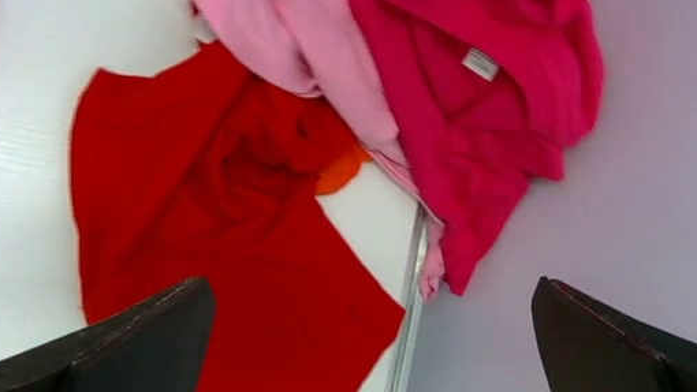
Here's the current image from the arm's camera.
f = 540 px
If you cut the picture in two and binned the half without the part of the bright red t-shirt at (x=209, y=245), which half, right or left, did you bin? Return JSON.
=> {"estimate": "right"}
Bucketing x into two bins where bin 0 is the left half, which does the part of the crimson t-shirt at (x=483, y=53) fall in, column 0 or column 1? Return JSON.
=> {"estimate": "column 1"}
